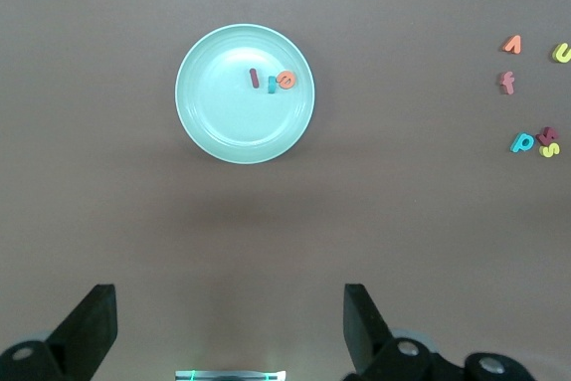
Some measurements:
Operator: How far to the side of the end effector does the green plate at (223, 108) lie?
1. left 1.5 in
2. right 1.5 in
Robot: 1
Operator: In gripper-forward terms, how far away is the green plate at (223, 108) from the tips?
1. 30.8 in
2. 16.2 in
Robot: 2
